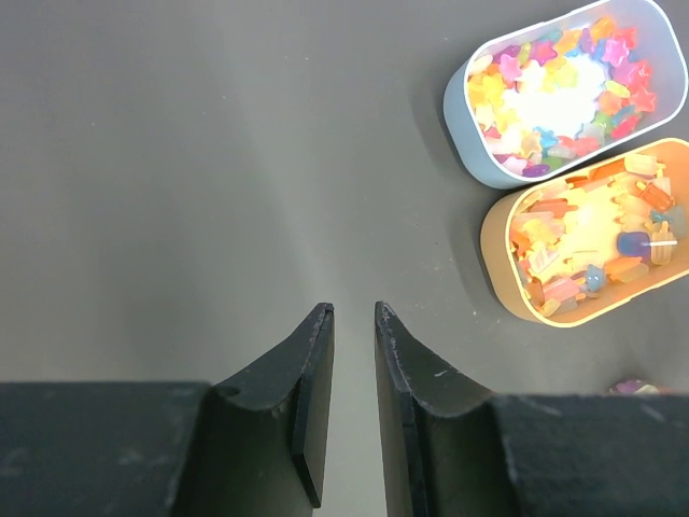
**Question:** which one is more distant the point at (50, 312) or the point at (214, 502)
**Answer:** the point at (50, 312)

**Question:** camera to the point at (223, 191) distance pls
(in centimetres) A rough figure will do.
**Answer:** 28 centimeters

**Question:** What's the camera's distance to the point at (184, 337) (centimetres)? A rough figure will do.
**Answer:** 27 centimeters

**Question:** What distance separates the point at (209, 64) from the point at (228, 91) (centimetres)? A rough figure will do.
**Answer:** 2 centimeters

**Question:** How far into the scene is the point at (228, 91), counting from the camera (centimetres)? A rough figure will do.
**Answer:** 29 centimeters

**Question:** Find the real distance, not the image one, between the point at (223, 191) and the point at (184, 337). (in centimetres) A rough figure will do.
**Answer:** 10 centimeters

